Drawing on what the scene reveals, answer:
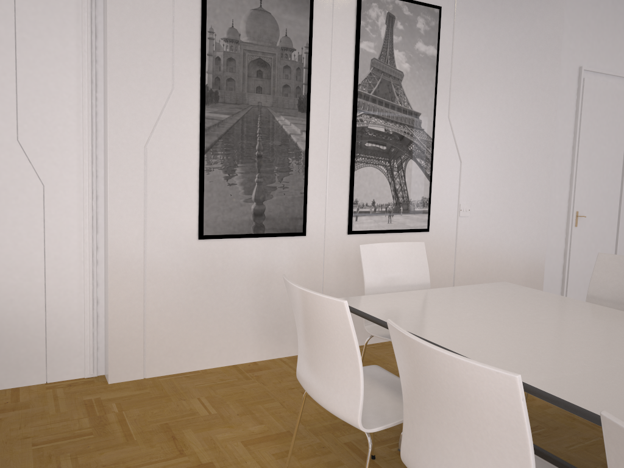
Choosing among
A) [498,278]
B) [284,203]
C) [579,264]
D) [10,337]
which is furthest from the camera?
[579,264]

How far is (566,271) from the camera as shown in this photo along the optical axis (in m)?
5.54

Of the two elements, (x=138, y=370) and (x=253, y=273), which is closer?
(x=138, y=370)

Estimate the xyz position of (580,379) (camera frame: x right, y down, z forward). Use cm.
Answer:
(85, 50, 170)

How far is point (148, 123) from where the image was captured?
3.27m

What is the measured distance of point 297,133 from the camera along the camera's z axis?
3739 mm

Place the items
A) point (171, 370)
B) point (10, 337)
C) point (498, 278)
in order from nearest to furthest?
point (10, 337) < point (171, 370) < point (498, 278)

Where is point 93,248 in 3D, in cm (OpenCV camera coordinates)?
(-135, 16, 333)

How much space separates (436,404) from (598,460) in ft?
5.59

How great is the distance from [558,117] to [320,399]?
438 centimetres

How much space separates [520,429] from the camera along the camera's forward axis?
1.22 meters

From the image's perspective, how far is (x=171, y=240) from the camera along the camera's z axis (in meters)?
3.41

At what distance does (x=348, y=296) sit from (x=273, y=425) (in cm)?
143

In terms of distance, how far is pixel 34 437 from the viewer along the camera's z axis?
2644 millimetres

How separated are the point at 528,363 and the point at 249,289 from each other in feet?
7.22

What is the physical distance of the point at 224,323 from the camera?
3.64 m

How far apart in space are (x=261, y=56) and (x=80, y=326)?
207 centimetres

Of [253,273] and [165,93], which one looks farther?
[253,273]

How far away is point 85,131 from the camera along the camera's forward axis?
10.6 ft

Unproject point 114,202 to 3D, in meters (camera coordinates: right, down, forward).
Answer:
(-1.18, -0.12, 3.22)

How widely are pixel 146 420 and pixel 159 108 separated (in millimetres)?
1798

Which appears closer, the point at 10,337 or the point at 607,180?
the point at 10,337

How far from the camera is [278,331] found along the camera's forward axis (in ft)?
12.6
